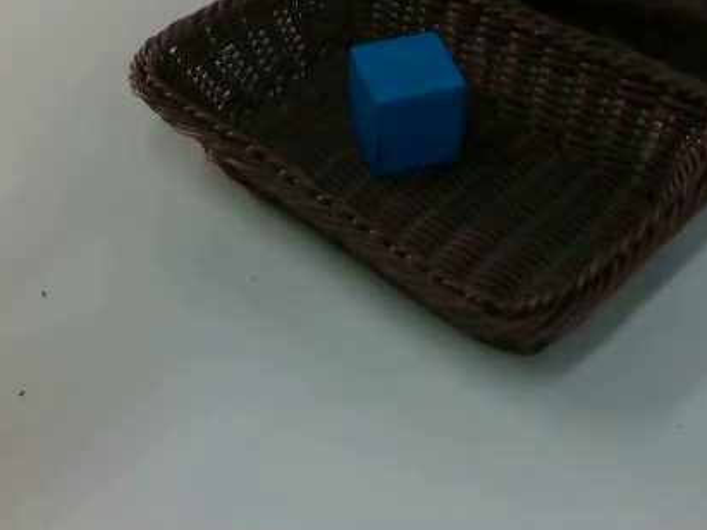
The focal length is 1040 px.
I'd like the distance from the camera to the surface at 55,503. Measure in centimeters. 45.3 cm.
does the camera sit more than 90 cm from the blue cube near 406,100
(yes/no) No.
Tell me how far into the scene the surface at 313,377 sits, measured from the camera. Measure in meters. 0.496 m.
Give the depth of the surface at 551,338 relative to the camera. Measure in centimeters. 46.3 cm.
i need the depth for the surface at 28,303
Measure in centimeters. 53.8 cm.
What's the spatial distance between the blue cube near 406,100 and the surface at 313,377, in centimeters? 15.1 cm.
